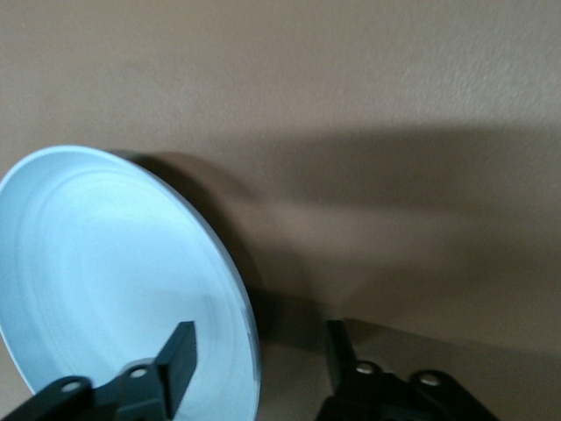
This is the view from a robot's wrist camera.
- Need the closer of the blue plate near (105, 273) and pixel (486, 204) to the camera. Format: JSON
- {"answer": "pixel (486, 204)"}
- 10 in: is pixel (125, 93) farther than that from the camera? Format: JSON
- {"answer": false}
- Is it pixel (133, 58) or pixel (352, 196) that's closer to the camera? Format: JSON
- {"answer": "pixel (352, 196)"}
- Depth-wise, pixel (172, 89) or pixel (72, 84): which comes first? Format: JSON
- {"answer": "pixel (172, 89)"}
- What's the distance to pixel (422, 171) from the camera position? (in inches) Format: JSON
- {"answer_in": 5.1}
